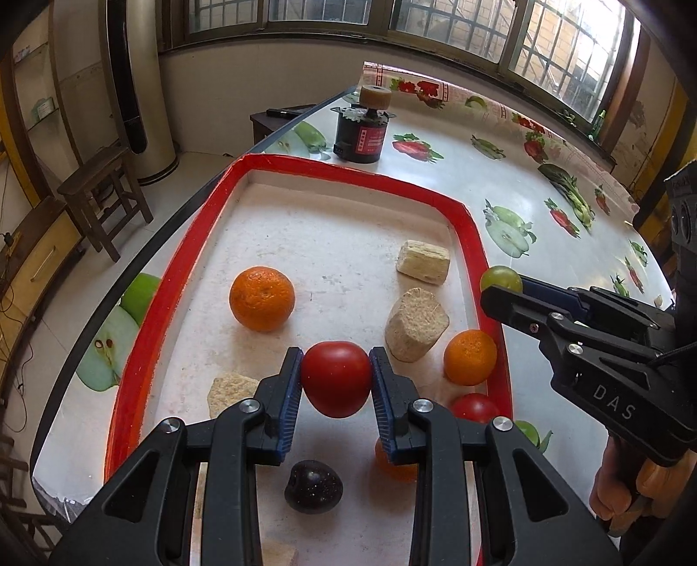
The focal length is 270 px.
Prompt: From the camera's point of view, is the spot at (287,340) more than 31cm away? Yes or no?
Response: no

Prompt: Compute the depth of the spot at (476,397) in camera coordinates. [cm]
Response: 12.5

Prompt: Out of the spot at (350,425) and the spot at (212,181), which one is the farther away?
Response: spot at (212,181)

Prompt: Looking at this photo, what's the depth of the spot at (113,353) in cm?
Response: 12.2

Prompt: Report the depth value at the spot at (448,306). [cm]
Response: 18.4

